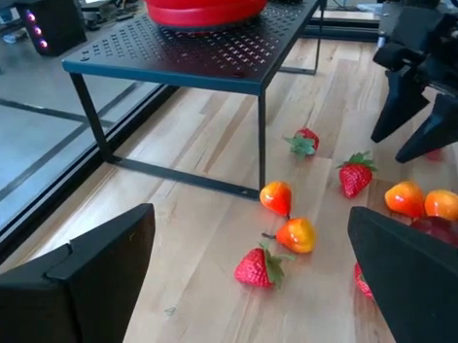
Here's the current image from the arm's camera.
Prompt: how much to nudge the hand left or right for the black perforated metal stand located at (228, 60)
Response: Left: 0.4in

Prompt: Work out how far left or right the strawberry located at (357, 168) is from the claw.
Response: Right: 4.9in

Prompt: Would the hand remain short of the strawberry located at (357, 168) following a 6in forward move along its axis?
Response: Yes

Prompt: How much further along its pointing direction must the tool tip go to reach the level of the black perforated metal stand located at (228, 60)?
Response: Around 8.2in

